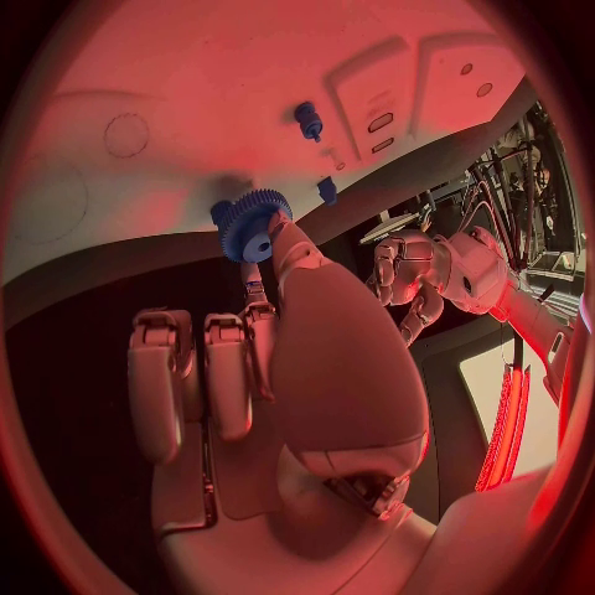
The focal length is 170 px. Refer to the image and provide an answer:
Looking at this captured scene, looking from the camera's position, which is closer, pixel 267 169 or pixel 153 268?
pixel 267 169

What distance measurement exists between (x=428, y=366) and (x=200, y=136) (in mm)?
2676

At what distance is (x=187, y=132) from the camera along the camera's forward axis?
0.06 meters

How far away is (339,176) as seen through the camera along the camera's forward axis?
183 mm

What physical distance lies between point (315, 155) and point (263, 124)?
0.07m

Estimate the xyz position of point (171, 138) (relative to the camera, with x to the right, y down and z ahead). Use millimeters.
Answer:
(-64, -67, 58)

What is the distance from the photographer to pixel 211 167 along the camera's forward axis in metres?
0.09

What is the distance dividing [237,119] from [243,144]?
0.02 m

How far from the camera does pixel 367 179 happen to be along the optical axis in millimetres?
217

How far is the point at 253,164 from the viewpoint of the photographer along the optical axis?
0.11 meters

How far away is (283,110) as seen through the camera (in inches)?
3.03

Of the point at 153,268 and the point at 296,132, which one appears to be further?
the point at 153,268

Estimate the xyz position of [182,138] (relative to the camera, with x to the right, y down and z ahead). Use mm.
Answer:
(-60, -69, 62)

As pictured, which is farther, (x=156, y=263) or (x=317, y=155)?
(x=156, y=263)

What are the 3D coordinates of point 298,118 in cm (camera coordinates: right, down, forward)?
(0.3, -9.1, 8.3)

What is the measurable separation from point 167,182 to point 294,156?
100 mm

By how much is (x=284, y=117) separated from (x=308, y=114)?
0.01 metres

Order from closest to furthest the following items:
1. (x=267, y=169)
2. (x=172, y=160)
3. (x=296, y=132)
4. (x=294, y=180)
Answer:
(x=172, y=160)
(x=296, y=132)
(x=267, y=169)
(x=294, y=180)

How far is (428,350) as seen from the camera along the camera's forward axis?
201.1cm

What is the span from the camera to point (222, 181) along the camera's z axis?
112 millimetres

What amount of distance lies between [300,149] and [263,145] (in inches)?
1.38

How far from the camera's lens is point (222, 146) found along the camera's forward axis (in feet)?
0.27

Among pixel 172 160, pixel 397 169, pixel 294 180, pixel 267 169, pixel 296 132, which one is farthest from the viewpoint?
pixel 397 169
